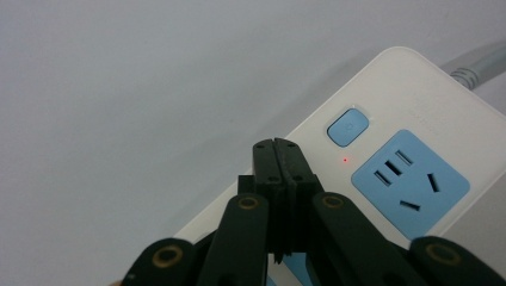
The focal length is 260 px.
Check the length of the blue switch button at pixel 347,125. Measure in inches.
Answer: Approximately 0.7 inches.
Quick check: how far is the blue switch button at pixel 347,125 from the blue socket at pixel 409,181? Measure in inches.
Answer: Approximately 1.3 inches.
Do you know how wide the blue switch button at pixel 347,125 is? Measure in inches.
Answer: Approximately 0.5 inches.
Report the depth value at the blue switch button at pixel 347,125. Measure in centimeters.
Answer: Approximately 11.6 centimeters.
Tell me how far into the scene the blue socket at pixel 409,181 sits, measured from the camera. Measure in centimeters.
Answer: Approximately 10.7 centimeters.
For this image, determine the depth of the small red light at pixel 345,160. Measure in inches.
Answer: Approximately 4.4 inches.
